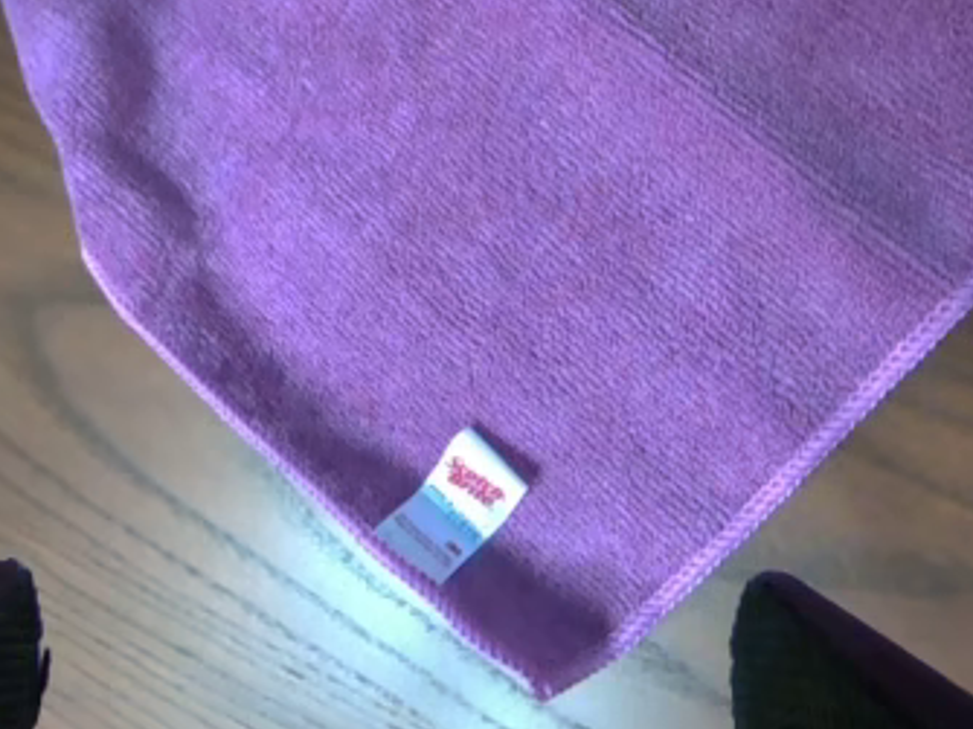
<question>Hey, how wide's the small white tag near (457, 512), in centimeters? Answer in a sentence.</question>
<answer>Width-wise, the small white tag near (457, 512) comes in at 2.0 cm.</answer>
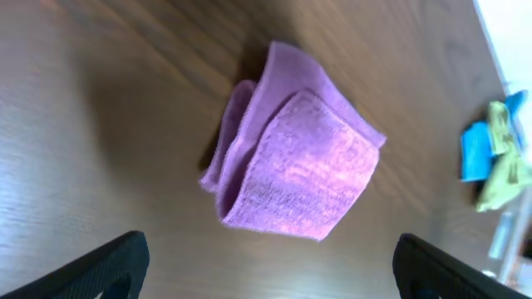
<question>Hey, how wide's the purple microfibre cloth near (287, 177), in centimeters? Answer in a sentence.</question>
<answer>Width-wise, the purple microfibre cloth near (287, 177) comes in at 13.6 cm.</answer>
